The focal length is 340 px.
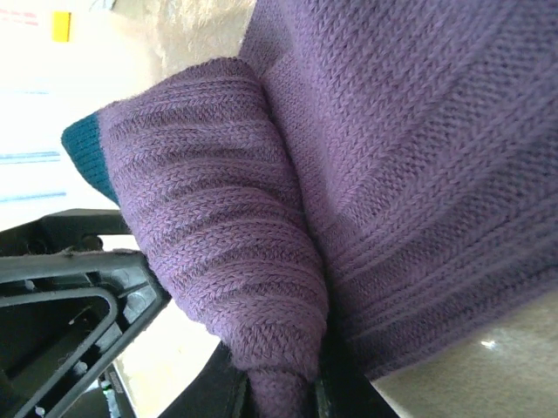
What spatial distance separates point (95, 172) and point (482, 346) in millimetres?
109

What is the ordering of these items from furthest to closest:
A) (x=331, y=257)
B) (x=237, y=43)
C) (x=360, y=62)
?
(x=237, y=43) > (x=331, y=257) > (x=360, y=62)

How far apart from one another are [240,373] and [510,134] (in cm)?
6.0

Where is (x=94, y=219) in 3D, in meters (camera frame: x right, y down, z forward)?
(-0.082, 0.005, 0.154)

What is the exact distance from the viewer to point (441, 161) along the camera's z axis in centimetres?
6.0

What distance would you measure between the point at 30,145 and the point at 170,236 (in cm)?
65.3

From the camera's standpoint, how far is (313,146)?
8.6cm

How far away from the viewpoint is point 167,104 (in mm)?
82

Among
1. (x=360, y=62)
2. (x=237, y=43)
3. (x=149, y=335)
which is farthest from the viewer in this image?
(x=149, y=335)

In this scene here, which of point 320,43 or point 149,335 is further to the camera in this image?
point 149,335

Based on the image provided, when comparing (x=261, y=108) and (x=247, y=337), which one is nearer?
(x=247, y=337)

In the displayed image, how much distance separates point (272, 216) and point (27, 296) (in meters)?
0.074

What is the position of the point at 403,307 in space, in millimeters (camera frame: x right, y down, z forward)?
(27, 22, 74)

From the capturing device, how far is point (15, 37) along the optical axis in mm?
536

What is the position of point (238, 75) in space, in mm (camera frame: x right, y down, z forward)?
(-10, -33, 87)

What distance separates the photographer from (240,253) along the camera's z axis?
7.3 centimetres

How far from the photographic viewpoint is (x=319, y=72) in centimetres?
7.1

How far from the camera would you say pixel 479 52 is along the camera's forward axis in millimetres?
52

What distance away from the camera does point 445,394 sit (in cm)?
7.2

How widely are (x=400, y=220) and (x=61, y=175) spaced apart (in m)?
0.694

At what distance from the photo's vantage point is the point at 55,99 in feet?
1.639

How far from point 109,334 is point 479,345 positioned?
0.332 feet
